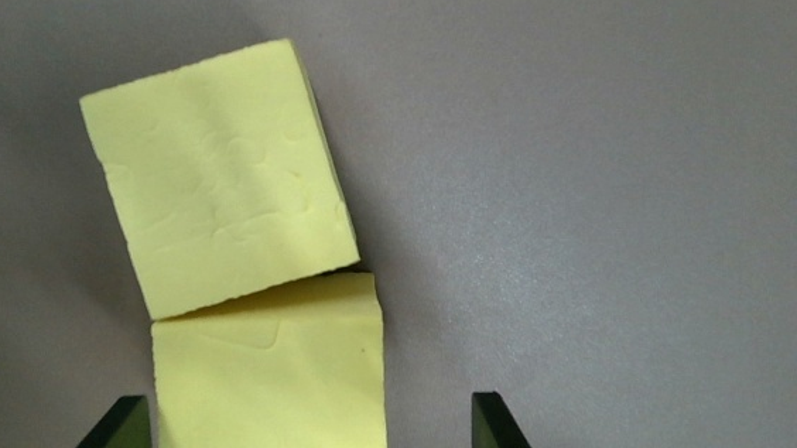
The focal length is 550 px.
Vertical TCP aim correction toward the yellow block seen at (270, 375) (wrist cam): up
